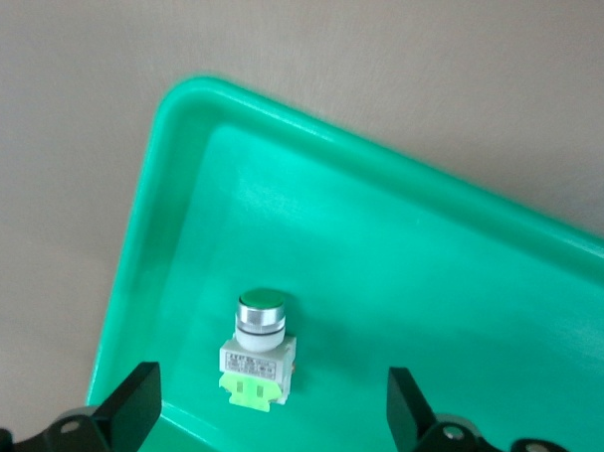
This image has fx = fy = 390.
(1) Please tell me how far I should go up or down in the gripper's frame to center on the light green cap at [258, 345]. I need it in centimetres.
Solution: 0.3 cm up in the tool frame.
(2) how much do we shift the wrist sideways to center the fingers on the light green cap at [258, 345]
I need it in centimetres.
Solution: Estimate: 1.1 cm left.
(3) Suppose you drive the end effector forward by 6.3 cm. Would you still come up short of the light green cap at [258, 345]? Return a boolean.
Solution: false
